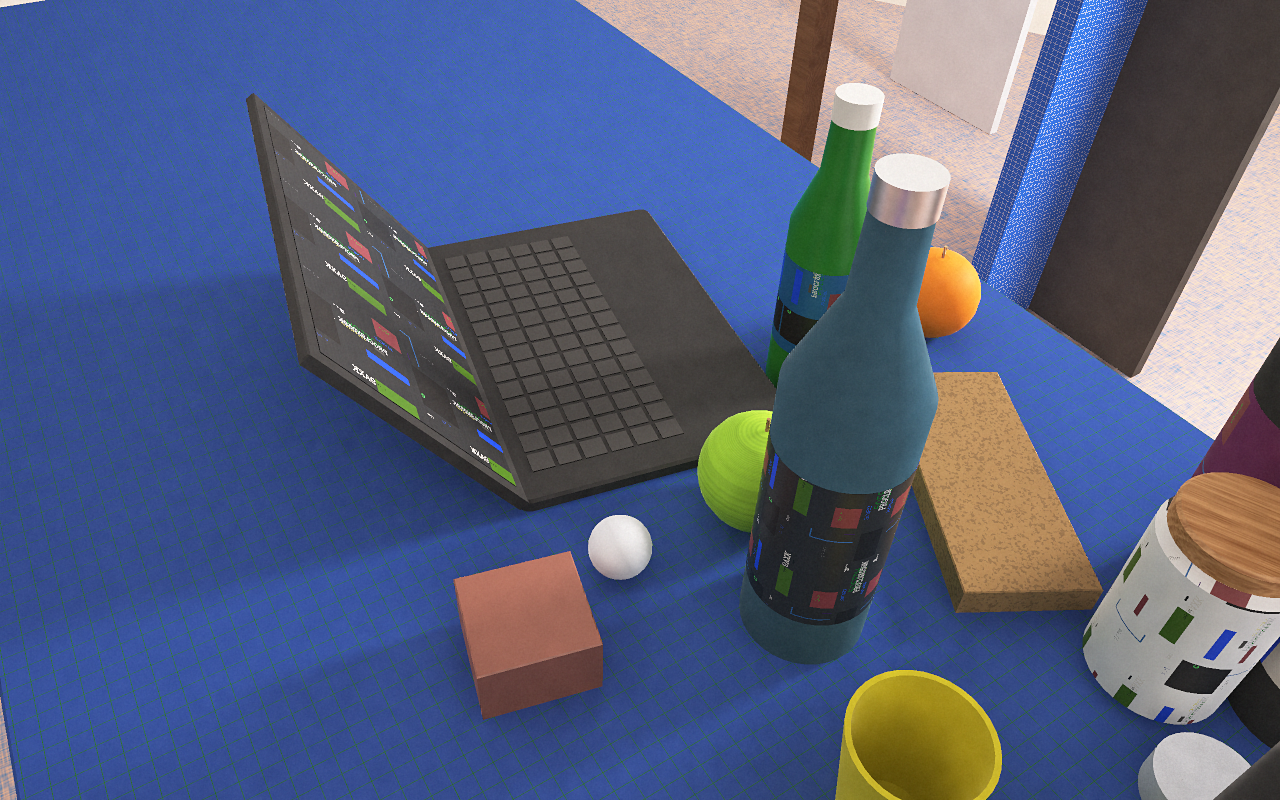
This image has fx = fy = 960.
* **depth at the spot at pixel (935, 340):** 78.6 centimetres
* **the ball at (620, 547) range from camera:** 57.5 centimetres
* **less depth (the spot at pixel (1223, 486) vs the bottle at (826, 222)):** the spot at pixel (1223, 486)
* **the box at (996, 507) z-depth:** 62.7 centimetres
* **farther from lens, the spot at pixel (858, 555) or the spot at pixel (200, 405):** the spot at pixel (200, 405)
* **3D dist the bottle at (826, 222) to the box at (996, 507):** 21.7 centimetres
